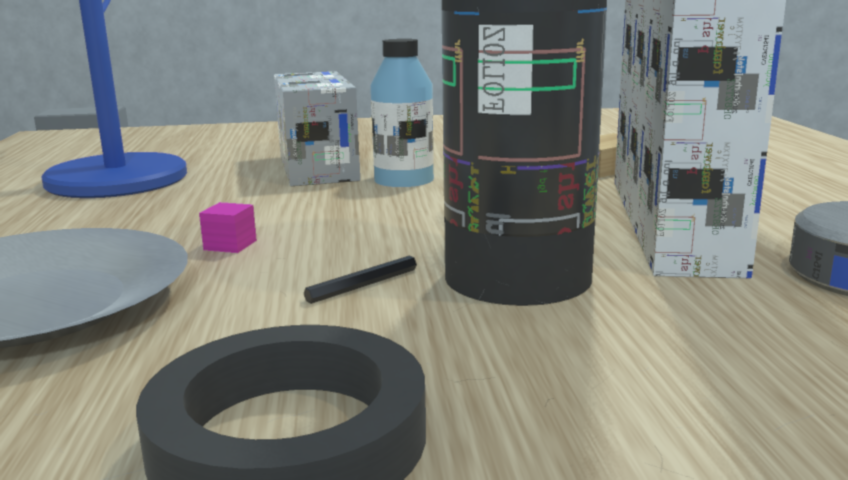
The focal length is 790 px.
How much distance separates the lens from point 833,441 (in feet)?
0.993

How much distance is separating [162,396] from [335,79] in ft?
1.546

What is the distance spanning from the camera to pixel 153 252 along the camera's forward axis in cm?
48.4

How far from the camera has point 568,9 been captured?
1.260 feet

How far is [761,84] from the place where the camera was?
42.5cm

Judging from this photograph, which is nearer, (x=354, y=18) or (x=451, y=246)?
(x=451, y=246)

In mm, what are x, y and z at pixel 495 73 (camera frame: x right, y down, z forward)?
(36, -84, 394)

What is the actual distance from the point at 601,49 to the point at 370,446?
24.8 centimetres

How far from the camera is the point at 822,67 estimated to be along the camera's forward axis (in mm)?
2713

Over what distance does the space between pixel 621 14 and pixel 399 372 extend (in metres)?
2.664

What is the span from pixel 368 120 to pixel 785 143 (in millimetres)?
478

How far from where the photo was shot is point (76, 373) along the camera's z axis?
36.7 cm

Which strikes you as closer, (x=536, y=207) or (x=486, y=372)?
(x=486, y=372)

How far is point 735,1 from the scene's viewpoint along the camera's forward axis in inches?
16.29

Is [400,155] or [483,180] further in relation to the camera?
[400,155]

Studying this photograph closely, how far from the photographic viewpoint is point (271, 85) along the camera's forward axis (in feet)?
9.795

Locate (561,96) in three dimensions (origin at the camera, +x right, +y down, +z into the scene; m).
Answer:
(0.069, -0.073, 0.397)
